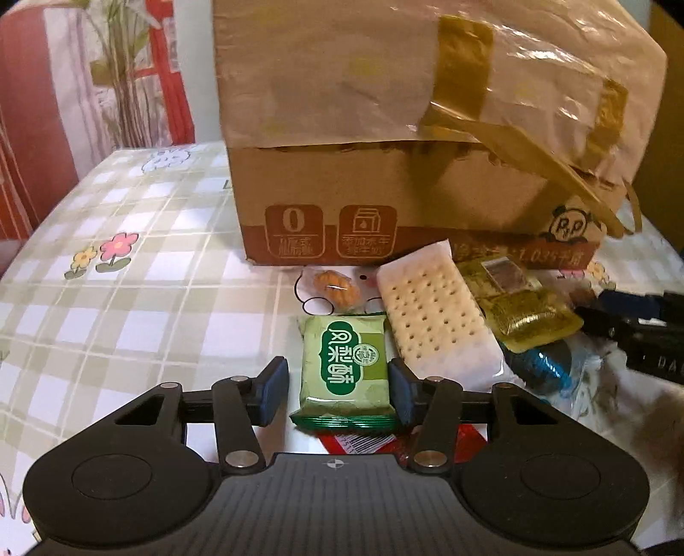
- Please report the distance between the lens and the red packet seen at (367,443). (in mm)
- 132 mm
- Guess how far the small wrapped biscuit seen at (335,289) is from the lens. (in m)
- 0.200 m
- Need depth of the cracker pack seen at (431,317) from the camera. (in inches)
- 6.3 in
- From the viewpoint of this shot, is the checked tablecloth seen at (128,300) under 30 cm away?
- yes
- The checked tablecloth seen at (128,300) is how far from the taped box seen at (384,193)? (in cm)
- 18.9 cm
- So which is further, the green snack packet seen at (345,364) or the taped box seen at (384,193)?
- the taped box
